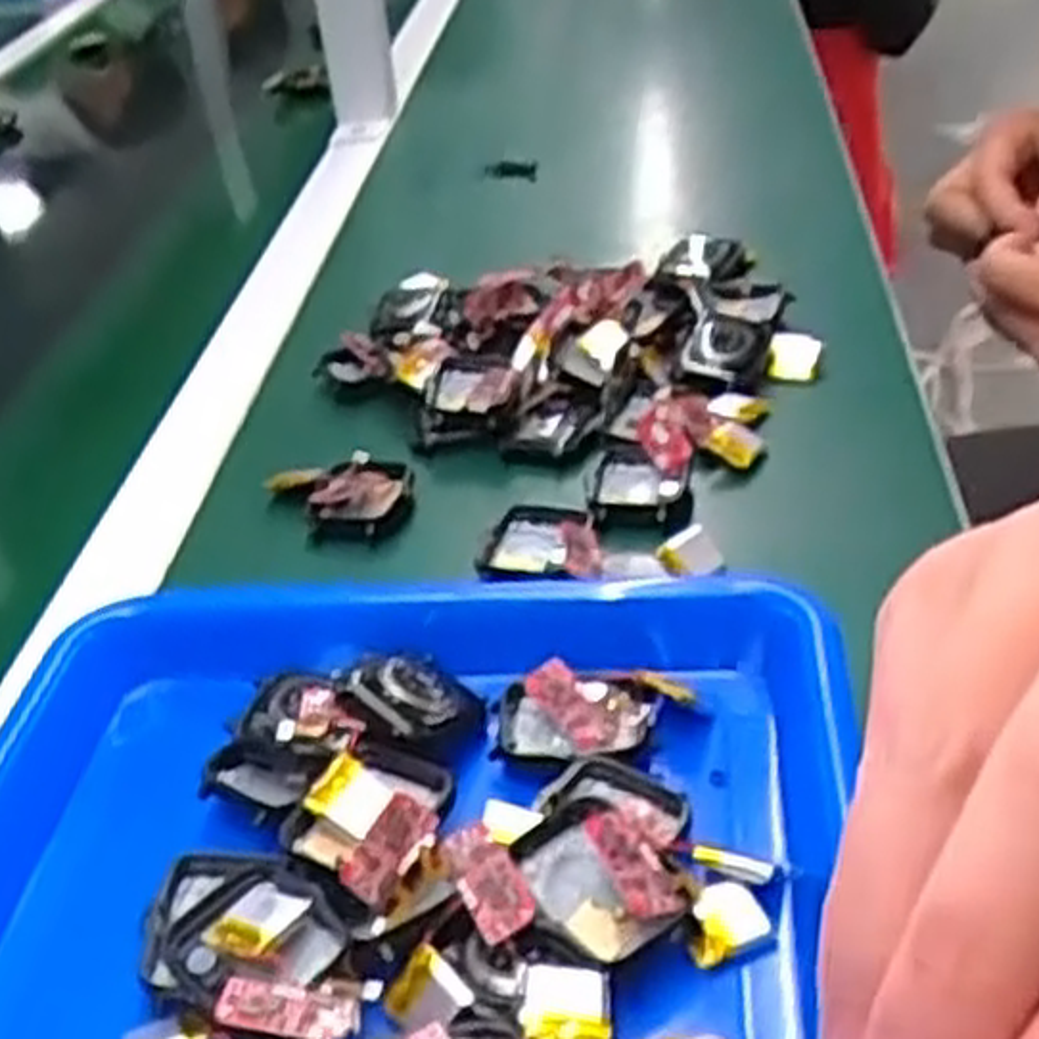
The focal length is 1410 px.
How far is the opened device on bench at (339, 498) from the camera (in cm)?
57.6
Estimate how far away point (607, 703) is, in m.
0.414
